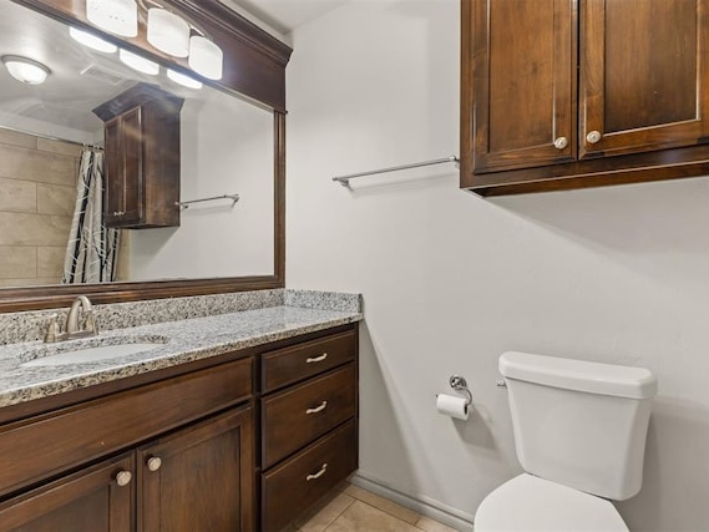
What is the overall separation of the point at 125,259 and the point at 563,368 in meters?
1.71

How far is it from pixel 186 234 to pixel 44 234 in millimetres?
560

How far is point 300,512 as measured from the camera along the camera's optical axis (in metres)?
1.50

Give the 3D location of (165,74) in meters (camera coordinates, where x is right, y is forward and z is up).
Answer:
(-0.87, 1.67, 0.88)

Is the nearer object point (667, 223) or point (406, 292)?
point (667, 223)

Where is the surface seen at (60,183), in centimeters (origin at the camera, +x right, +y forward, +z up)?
(-111, 137, 31)

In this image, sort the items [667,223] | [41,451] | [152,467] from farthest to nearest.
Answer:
1. [667,223]
2. [152,467]
3. [41,451]

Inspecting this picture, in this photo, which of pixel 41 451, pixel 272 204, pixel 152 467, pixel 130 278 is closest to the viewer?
pixel 41 451

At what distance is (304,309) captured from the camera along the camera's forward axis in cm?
203

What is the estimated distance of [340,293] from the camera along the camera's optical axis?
193 cm

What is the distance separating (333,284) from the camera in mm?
1973

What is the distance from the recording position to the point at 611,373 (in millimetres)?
1164

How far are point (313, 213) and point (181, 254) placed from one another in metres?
0.71

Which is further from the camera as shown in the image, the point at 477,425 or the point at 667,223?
the point at 477,425

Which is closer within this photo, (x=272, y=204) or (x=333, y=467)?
(x=333, y=467)

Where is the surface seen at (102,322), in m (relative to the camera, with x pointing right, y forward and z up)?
(-0.98, 1.42, -0.22)

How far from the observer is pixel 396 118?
1.75 meters

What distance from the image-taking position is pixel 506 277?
58.9 inches

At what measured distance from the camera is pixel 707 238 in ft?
3.84

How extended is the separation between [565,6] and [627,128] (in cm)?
41

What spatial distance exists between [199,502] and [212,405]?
0.30 m

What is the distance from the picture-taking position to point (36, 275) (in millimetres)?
1292

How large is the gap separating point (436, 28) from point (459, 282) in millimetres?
1111
